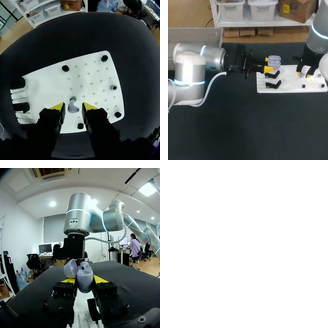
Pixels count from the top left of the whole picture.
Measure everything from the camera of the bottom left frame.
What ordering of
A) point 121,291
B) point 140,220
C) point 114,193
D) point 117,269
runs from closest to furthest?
1. point 121,291
2. point 117,269
3. point 114,193
4. point 140,220

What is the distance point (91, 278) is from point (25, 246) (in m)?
2.682

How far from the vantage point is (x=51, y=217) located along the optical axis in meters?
2.872

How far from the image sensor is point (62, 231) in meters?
2.903

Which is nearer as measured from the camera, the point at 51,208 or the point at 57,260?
the point at 57,260

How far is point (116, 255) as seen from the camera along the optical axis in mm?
2442

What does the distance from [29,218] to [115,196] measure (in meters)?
3.231

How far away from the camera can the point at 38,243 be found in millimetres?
2861

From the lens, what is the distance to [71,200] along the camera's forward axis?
0.749ft

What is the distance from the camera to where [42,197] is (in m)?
1.455

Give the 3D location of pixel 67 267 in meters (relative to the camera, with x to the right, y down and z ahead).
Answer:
(-0.019, 0.029, 0.103)

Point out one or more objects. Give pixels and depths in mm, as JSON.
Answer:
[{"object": "earbud case", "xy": [85, 274], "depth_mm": 98}]

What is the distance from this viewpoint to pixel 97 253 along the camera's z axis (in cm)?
298.1

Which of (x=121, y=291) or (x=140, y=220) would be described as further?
(x=140, y=220)

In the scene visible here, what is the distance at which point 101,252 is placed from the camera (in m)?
2.985

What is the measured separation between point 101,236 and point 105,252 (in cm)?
75.5

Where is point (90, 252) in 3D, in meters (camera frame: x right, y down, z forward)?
(0.447, 0.178, 2.972)

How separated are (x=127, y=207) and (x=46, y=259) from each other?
4.056 m
